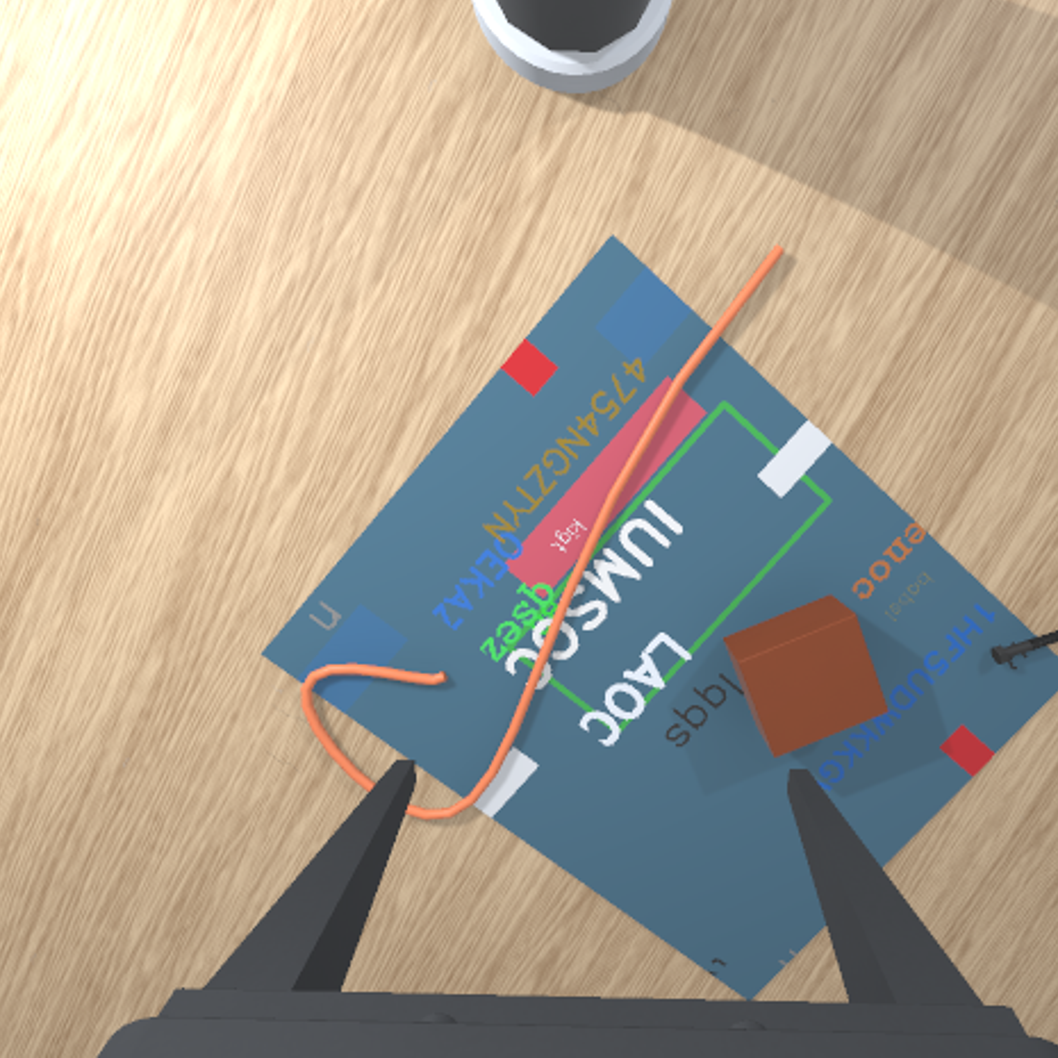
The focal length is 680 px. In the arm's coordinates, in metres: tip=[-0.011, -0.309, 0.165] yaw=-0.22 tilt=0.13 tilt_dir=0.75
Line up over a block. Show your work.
Block: pixel (806, 674)
Going straight down, the gripper lands at: (577, 532)
Error right in the picture ≈ 0.113 m
Error up in the picture ≈ -0.063 m
Picture right, in the arm's axes = (cos(yaw), sin(yaw)) = (cos(-0.22), sin(-0.22)) = (0.976, -0.218)
Picture up, in the arm's axes = (-sin(yaw), cos(yaw)) = (0.218, 0.976)
Move = error right × picture right + error up × picture up = 0.113 × (0.976, -0.218) + (-0.063) × (0.218, 0.976) = (0.097, -0.086) m
New position = tip + move = (-0.011, -0.309) + (0.097, -0.086) = (0.086, -0.395) m
Distance to move = √(0.097² + (-0.086)²) = 0.130 m
Already lined up (within 0.02 m)? 0.130 ≥ 0.02, so no
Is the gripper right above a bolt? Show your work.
Bolt: pixel (1029, 645)
Going straight down, the gripper lands at: (577, 532)
Error right in the picture ≈ 0.247 m
Error up in the picture ≈ -0.057 m
Picture right, in the arm's axes = (cos(yaw), sin(yaw)) = (cos(-0.22), sin(-0.22)) = (0.976, -0.218)
Picture up, in the arm's axes = (-sin(yaw), cos(yaw)) = (0.218, 0.976)
Move = error right × picture right + error up × picture up = 0.247 × (0.976, -0.218) + (-0.057) × (0.218, 0.976) = (0.229, -0.109) m
New position = tip + move = (-0.011, -0.309) + (0.229, -0.109) = (0.218, -0.418) m
Distance to move = √(0.229² + (-0.109)²) = 0.254 m
Lined up (within 0.02 m)? 0.254 ≥ 0.02, so no
